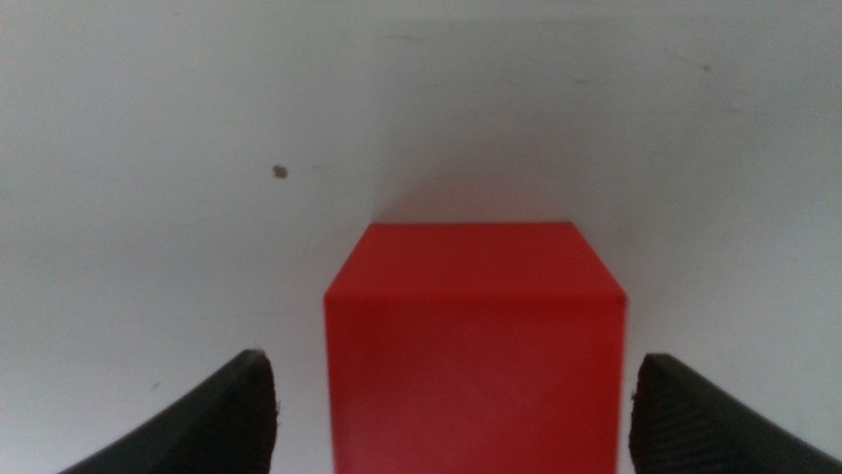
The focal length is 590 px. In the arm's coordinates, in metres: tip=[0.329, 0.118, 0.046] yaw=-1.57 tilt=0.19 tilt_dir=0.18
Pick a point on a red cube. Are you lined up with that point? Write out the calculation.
Red cube: at (474, 348)
Where the gripper would land: (449, 400)
Gap right in the picture ~ 0.004 m
Gap up in the picture ~ 0.017 m
Picture right, in the arm's axes = (cos(yaw), sin(yaw)) = (cos(-1.57), sin(-1.57)) = (0.001, -1.000)
Picture up, in the arm's axes = (-sin(yaw), cos(yaw)) = (1.000, 0.001)
Move = gap right * picture right + gap up * picture up = 0.004 * (0.001, -1.000) + 0.017 * (1.000, 0.001) = (0.017, -0.004) m
Goal = tip + move = (0.329, 0.118) + (0.017, -0.004) = (0.346, 0.114) m
Distance to move = sqrt(0.017**2 + (-0.004)**2) = 0.017 m
Lined up (within 0.02 m)? 0.017 < 0.02, so yes
